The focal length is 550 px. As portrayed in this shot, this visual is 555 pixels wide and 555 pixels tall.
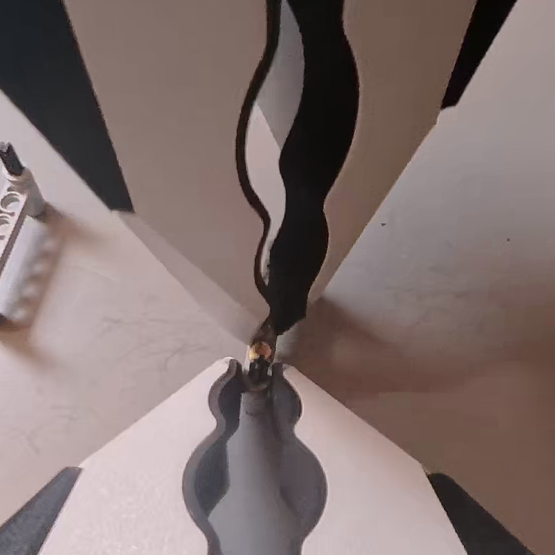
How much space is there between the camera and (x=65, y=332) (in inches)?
6.30

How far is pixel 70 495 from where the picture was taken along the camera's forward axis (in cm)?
8.3

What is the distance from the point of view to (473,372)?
162 mm

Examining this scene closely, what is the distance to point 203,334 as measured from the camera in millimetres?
163

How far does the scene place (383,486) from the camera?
88 millimetres

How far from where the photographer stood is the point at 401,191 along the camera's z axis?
0.195 metres

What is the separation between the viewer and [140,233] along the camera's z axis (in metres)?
0.100

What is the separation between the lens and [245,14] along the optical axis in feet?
0.267
